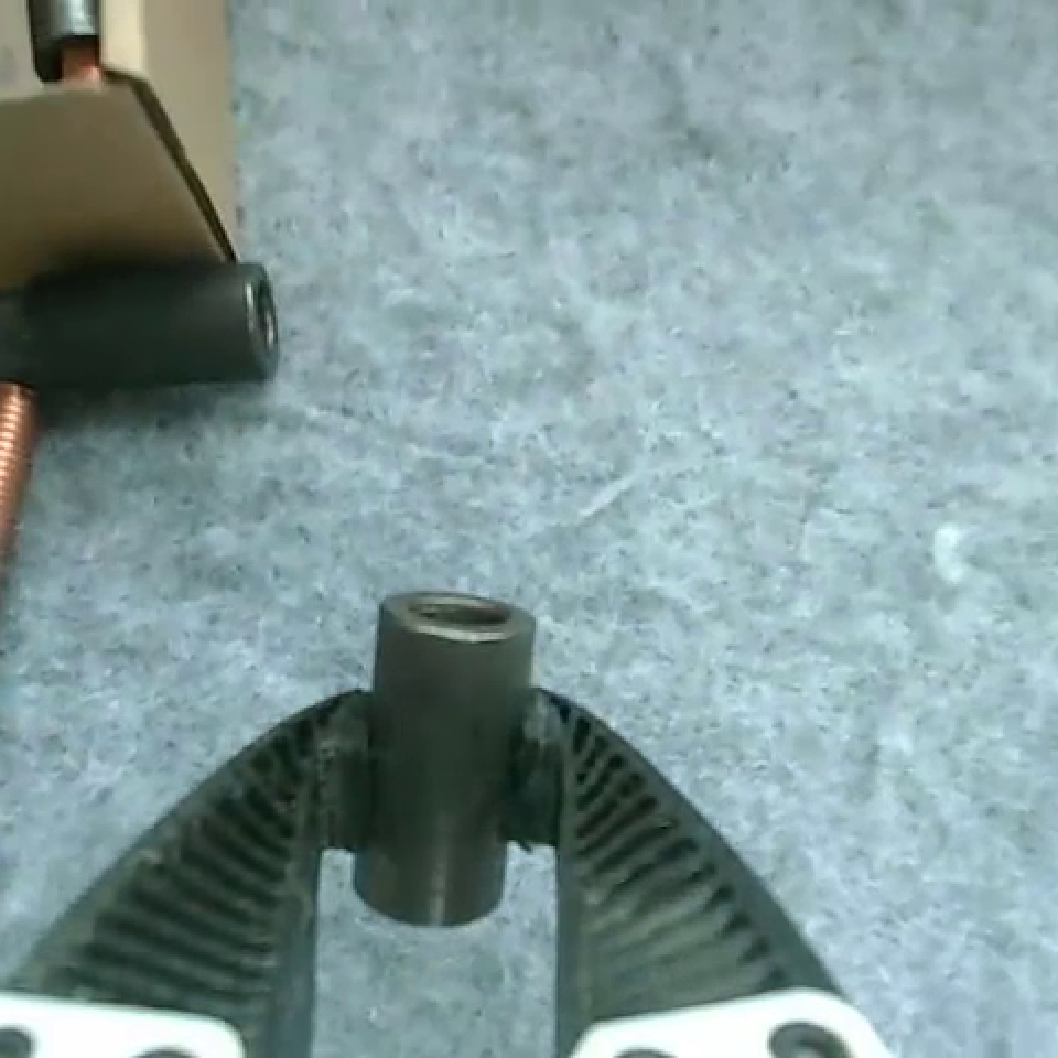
How wide is the short black cylindrical sleeve, for grasping purposes? Reply in plain English.
The short black cylindrical sleeve measures 1.6 cm across.
Give me the depth of the short black cylindrical sleeve. Reply in plain English.
The picture puts the short black cylindrical sleeve at a depth of 10.9 cm.
What's the span of the short black cylindrical sleeve along its longest direction? Reply in plain English.
The longest side of the short black cylindrical sleeve is approximately 3.7 cm.
